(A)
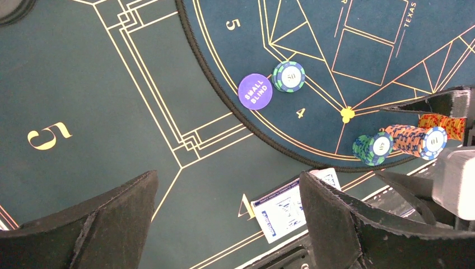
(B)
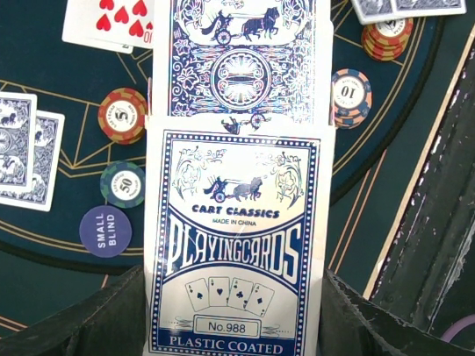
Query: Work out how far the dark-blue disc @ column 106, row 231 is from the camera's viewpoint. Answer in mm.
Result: 338 millimeters
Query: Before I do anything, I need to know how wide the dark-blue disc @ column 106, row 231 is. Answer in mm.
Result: 47 millimeters
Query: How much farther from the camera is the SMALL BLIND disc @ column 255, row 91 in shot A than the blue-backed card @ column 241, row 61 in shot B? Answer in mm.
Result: 188 millimeters
